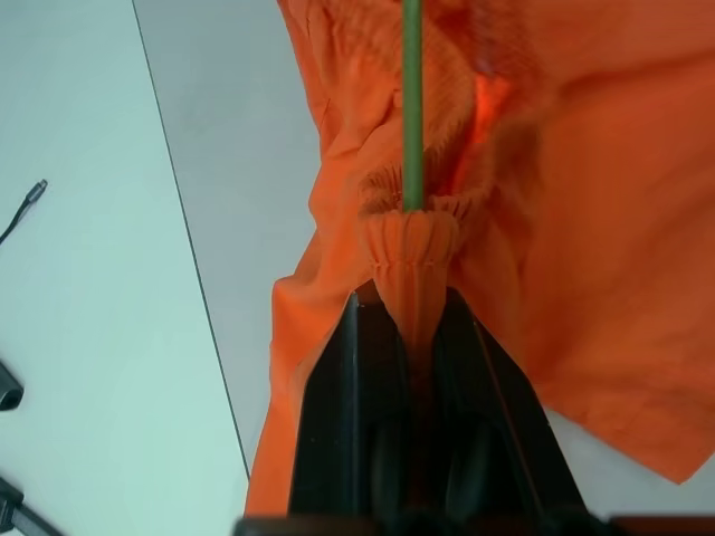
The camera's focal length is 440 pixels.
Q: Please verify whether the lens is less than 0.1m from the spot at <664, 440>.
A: No
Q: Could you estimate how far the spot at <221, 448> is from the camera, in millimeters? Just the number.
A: 279
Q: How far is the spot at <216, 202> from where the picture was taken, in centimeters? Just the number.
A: 31.5
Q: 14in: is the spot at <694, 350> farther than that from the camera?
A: No
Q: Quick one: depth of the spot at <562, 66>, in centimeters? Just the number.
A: 20.2
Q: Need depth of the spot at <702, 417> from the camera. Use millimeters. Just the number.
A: 171
